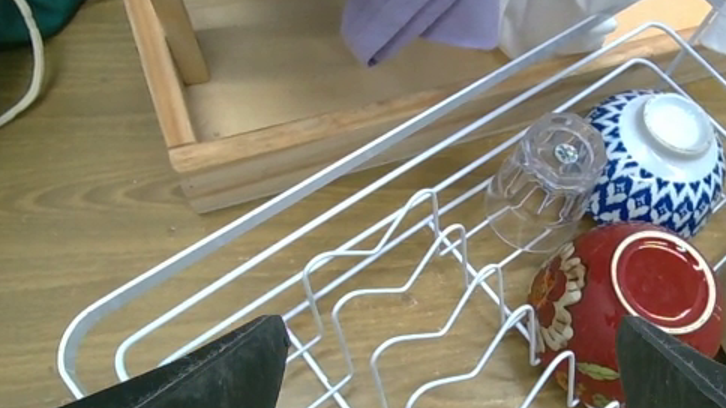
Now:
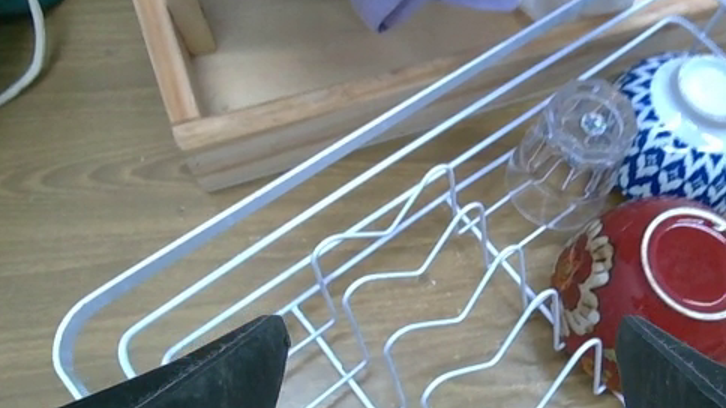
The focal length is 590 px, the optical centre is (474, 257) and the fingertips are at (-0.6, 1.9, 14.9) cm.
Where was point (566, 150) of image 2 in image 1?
[541, 177]
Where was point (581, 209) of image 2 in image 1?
[555, 233]
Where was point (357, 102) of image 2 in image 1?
[346, 131]
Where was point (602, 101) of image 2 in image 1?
[574, 133]
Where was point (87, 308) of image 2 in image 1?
[88, 318]
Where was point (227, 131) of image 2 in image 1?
[221, 155]
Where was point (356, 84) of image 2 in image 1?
[344, 114]
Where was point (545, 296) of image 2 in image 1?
[522, 312]
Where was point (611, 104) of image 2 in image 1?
[582, 136]
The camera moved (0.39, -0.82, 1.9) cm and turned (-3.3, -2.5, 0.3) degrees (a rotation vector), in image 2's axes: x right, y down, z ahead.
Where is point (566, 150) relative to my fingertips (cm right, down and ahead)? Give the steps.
In image 1: (541, 177)
Lens distortion: small
Without the rotation = (541, 177) rotated by (3.3, 2.5, -0.3) degrees = (567, 141)
Shift in y = 141 - 150 = -9 px, too small to triangulate
Estimated depth: about 29.6 cm
Right of the camera = (x - centre x) * depth / focal length = (566 - 474) * 29.6 / 590 = 4.6 cm
Down from the camera = (y - centre y) * depth / focal length = (150 - 257) * 29.6 / 590 = -5.4 cm
From the fingertips = (right, down, depth) - fingertips = (4.6, -5.4, 29.6) - (-0.6, 1.9, 14.9) = (5.2, -7.3, 14.7) cm
Would the fingertips close on that exact spot? no
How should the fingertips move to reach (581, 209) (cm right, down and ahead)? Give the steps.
In image 1: (555, 233)
Lens distortion: small
Without the rotation = (555, 233) rotated by (3.3, 2.5, -0.3) degrees = (582, 198)
Shift in y = 198 - 209 = -11 px
Pixels from centre = 198 - 257 = -59 px
Depth = (focal length * move down - pixels from centre * move ahead) / shift = (590 * (-0.82) - (-59) * 1.9) / (-11) = (-483.8 - (-112.1)) / (-11) = -371.7 / (-11) = 33.8 cm
Right of the camera = (x - centre x) * depth / focal length = (581 - 474) * 33.8 / 590 = 6.1 cm
Down from the camera = (y - centre y) * depth / focal length = (209 - 257) * 33.8 / 590 = -2.7 cm
From the fingertips = (right, down, depth) - fingertips = (6.1, -2.7, 33.8) - (-0.6, 1.9, 14.9) = (6.7, -4.6, 18.9) cm
Would the fingertips close on that exact spot? no
